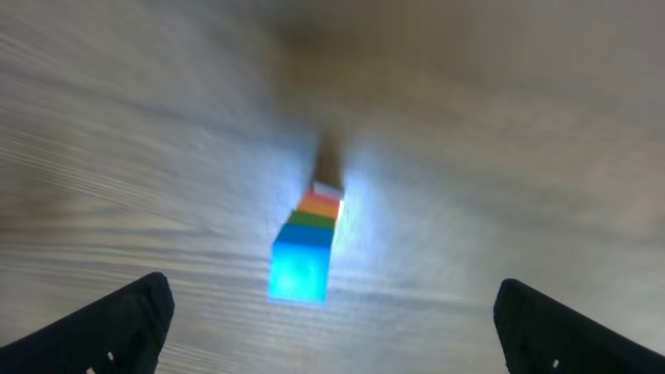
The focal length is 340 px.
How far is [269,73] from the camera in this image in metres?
0.256

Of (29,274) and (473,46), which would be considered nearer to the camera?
(473,46)

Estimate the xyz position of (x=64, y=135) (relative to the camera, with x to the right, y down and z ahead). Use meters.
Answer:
(-0.215, -0.045, 0.272)

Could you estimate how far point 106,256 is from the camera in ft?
0.972

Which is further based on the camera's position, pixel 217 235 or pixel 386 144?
pixel 217 235

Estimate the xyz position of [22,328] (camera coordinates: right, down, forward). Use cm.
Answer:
(-29.0, 13.0, 31.8)

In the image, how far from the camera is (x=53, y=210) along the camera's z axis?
0.944 ft

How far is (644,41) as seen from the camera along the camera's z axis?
24.6 cm

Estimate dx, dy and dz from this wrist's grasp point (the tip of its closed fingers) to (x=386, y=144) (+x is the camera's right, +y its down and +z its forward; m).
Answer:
(0.042, -0.066, 0.165)

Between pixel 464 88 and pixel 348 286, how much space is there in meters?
0.185

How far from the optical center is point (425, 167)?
26.8cm

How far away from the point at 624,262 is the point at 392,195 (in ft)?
0.665

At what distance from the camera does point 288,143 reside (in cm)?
26.8

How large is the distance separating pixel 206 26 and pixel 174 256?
18.9 centimetres

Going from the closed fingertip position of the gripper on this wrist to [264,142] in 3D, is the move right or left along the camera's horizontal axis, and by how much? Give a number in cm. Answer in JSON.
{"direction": "left", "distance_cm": 5.3}

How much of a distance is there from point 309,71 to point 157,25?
0.118 m

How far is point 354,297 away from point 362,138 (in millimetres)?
138

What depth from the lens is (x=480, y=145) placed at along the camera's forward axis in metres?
0.262

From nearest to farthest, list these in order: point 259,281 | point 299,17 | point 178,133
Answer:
point 299,17 < point 178,133 < point 259,281

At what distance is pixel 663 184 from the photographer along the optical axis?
269 millimetres

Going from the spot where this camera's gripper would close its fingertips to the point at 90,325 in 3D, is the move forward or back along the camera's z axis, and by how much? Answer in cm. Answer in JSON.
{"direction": "back", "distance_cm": 2.8}

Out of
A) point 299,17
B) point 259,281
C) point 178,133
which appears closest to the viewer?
point 299,17

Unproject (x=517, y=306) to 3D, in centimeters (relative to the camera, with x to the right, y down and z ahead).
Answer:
(4.8, 3.0, 8.6)

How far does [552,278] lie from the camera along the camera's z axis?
286mm

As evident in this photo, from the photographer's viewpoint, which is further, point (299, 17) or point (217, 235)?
point (217, 235)

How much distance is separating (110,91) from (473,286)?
0.334 metres

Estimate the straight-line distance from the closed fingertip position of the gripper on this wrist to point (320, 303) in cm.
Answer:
21.2
